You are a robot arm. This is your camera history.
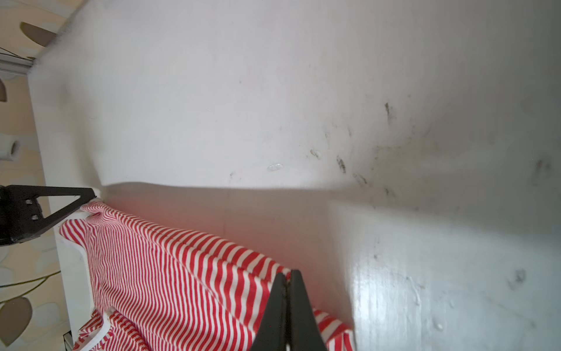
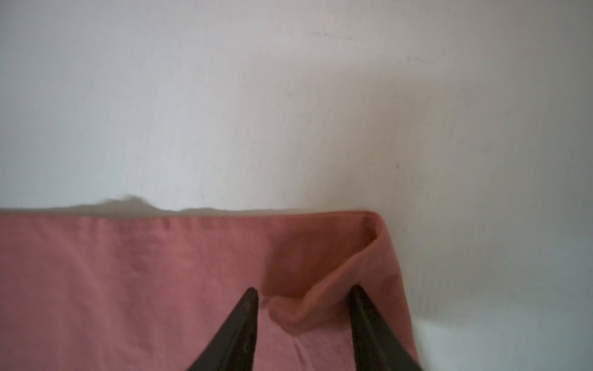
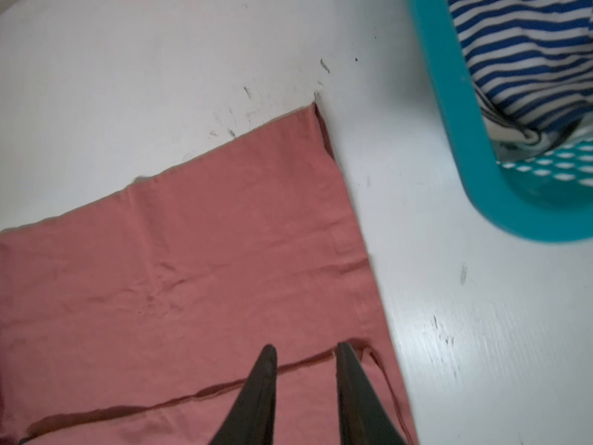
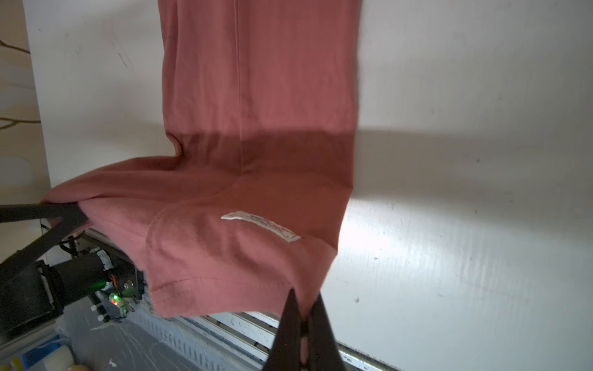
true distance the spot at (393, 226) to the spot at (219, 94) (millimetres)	199
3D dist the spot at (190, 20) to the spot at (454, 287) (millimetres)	323
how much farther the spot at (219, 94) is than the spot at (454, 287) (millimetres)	54
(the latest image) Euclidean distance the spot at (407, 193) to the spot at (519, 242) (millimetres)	73
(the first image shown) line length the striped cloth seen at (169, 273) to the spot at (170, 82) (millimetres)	205
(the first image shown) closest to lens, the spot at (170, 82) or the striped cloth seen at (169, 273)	spot at (170, 82)
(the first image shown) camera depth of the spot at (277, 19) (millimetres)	133
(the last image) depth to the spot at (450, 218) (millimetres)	150
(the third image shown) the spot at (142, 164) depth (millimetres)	250
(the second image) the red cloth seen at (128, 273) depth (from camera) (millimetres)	109
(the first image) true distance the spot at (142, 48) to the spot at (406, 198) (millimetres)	291
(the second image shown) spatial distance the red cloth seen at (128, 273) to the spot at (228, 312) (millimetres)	57
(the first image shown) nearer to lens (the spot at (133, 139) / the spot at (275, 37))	spot at (275, 37)
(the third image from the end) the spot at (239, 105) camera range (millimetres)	106
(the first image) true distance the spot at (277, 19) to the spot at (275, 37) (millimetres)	10
